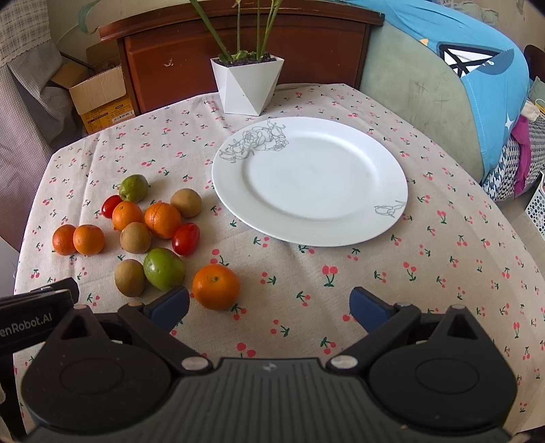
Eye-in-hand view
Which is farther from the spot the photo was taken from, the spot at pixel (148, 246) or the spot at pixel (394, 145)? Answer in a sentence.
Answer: Between the spot at pixel (148, 246) and the spot at pixel (394, 145), the one lying at greater depth is the spot at pixel (394, 145).
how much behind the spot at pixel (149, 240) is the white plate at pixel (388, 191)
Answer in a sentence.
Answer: Taking the spot at pixel (149, 240) as the reference, the white plate at pixel (388, 191) is farther away by 4.3 cm.
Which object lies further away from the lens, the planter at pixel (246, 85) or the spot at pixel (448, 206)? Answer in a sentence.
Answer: Of the planter at pixel (246, 85) and the spot at pixel (448, 206), the one with the larger depth is the planter at pixel (246, 85).
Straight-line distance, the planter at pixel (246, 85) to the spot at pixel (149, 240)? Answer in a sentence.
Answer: Measured point to point, the planter at pixel (246, 85) and the spot at pixel (149, 240) are 24.1 cm apart.
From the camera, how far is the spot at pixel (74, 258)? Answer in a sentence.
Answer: The spot at pixel (74, 258) lies at roughly 19.1 cm from the camera.
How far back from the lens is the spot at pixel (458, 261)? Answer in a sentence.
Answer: The spot at pixel (458, 261) lies at roughly 19.6 cm from the camera.
